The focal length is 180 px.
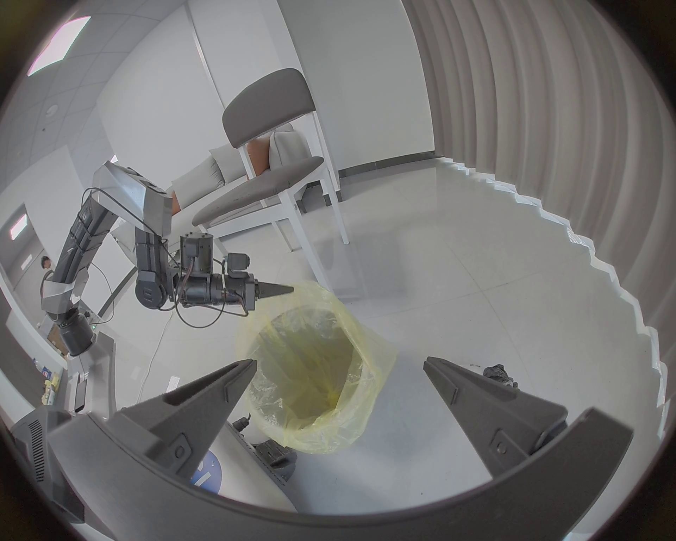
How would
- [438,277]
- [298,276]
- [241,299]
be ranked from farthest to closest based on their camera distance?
1. [298,276]
2. [438,277]
3. [241,299]

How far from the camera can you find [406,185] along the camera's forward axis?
1314 mm

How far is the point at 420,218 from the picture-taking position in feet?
2.983

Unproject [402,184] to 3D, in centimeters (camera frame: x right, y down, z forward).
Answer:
(53.1, -71.5, 136.0)

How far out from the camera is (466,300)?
19.80 inches

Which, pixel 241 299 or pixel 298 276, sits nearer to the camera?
pixel 241 299

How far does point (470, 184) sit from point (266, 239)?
62.02 inches

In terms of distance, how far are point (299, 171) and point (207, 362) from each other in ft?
2.561

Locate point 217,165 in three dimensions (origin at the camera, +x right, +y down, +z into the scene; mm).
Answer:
(-1280, -1124, 1554)

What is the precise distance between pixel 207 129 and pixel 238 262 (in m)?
2.313

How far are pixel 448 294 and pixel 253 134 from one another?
3.083ft

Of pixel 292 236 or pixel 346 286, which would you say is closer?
pixel 346 286

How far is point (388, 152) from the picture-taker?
1.725 m

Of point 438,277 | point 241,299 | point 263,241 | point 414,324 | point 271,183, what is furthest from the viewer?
point 263,241

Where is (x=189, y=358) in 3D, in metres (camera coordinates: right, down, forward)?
(-0.667, 0.392, 0.636)

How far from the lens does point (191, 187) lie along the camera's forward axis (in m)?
1.590

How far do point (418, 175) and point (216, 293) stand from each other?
173.6 centimetres

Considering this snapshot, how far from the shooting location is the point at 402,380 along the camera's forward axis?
406 mm

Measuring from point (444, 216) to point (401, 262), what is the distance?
1.433 ft

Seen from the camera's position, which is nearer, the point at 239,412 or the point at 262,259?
the point at 239,412

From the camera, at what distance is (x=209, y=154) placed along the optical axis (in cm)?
158.5

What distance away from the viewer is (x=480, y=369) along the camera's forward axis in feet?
1.107

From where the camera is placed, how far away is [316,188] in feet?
6.287
